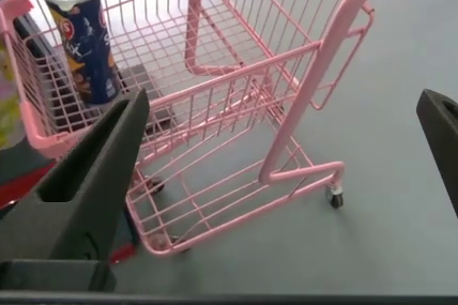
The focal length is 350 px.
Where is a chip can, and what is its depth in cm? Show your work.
Location: (85, 37)
Edge pixels: (62, 44), (106, 27)
Span in the image = √((106 − 62)² + (44 − 27)²) = 47 px
Physical span ≈ 6.2 cm
Depth = focal length × physical span ÷ span in the image = 350 × 6.2 ÷ 47 = 46.2 cm
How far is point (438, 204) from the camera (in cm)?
116.9
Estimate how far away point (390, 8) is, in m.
1.671
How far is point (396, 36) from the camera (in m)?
1.570
